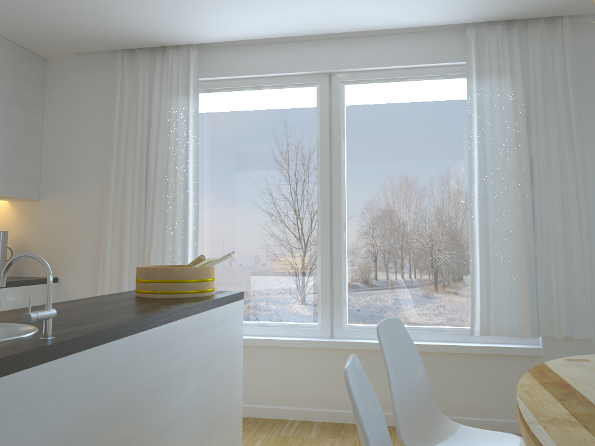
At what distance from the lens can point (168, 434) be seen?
76.3 inches

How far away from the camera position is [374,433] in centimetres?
145

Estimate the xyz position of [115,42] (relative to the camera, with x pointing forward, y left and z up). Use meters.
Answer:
(3.95, 1.37, 1.35)

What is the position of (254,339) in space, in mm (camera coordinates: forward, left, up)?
(3828, 302, -816)

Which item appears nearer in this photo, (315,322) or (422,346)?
(422,346)

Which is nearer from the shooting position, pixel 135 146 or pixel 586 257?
pixel 586 257

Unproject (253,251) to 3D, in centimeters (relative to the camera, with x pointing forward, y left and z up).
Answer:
(400, 32, -21)

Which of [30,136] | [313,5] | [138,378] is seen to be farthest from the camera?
[30,136]

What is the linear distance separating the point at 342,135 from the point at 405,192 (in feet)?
2.01

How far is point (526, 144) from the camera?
3.49 metres

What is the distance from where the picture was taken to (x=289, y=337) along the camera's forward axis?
3869 mm

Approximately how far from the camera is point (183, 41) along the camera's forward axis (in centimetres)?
392

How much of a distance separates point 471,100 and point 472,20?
0.54 meters

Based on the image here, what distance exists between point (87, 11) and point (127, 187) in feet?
4.16

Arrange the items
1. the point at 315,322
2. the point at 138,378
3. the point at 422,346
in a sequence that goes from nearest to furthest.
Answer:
the point at 138,378
the point at 422,346
the point at 315,322

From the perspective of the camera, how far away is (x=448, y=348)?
141 inches

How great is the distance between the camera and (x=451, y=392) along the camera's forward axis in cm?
361

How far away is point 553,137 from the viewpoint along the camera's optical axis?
348 cm

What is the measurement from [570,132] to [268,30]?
7.01ft

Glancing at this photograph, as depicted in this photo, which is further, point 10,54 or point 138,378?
point 10,54

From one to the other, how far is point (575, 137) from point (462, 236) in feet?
3.15

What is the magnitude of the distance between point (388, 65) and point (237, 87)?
1.15 meters

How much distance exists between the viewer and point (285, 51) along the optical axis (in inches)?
155
